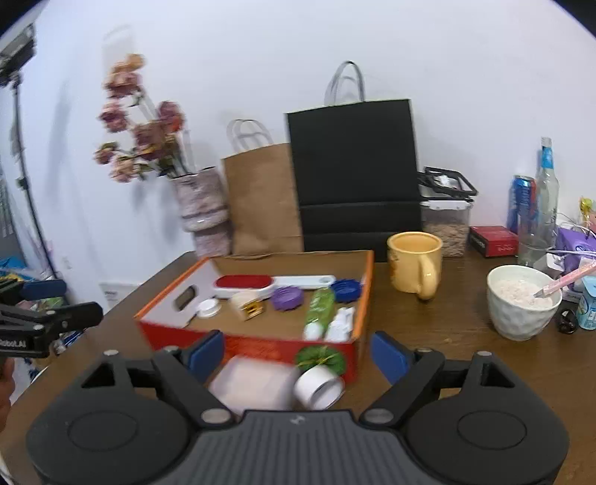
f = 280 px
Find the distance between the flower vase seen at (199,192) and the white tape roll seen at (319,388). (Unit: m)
0.549 m.
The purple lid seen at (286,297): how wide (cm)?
5.3 cm.
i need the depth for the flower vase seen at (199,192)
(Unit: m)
0.630 m.
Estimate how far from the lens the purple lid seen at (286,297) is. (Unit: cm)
45.5 cm.
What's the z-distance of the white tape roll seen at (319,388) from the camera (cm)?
25.4 cm.
